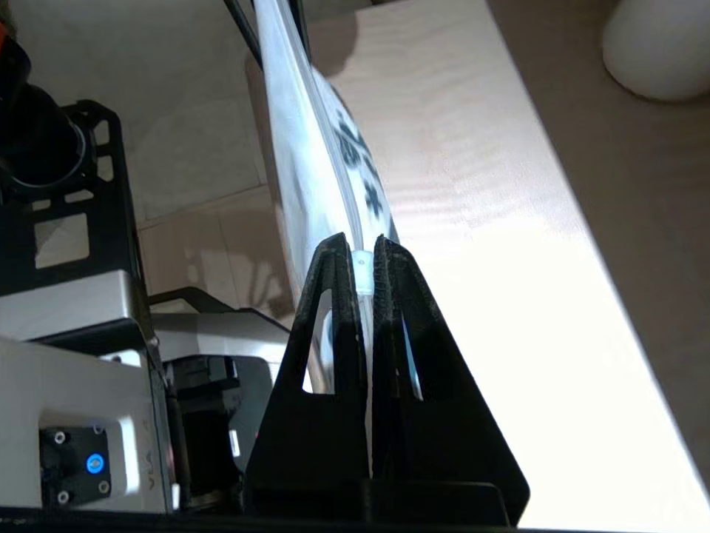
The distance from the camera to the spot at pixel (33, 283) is 46.8 centimetres.
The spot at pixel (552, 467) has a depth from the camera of 29.1 centimetres.
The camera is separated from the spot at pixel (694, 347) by 31.3 centimetres.
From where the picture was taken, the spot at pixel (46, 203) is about 51.0 centimetres away.
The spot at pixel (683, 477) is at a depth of 28.9 centimetres.
